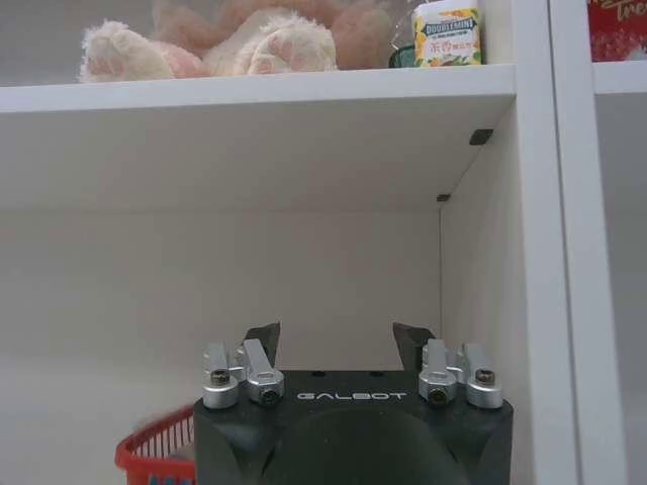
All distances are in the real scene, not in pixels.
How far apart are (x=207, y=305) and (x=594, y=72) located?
1.312 feet

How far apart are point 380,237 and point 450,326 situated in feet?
0.407

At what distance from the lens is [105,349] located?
45.8cm

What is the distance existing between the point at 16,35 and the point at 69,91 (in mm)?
462

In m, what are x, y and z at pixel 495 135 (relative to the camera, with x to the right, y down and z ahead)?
(0.107, -0.066, 0.238)

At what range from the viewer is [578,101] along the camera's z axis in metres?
0.199

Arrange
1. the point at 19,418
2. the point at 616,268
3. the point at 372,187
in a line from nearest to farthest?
the point at 372,187 → the point at 616,268 → the point at 19,418

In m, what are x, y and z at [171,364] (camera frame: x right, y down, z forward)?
(-0.167, 0.136, 0.445)

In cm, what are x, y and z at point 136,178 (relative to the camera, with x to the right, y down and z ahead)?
(-16.5, -6.0, 35.7)

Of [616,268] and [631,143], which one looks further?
[616,268]

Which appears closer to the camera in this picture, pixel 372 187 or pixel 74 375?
pixel 372 187

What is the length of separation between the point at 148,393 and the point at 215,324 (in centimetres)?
10.8

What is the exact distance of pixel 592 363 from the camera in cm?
17.7

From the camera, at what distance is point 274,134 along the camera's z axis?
0.262m

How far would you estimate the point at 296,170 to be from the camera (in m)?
0.325

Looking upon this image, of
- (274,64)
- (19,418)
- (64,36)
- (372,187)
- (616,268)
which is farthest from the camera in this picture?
(64,36)

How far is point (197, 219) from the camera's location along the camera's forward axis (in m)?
0.471

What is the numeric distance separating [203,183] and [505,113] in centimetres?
25.8

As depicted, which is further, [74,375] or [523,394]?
[74,375]

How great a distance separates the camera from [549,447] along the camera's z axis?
174 mm

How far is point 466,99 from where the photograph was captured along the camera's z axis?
211mm

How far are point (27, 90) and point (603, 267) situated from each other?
336 mm

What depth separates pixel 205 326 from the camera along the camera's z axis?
44.7 cm
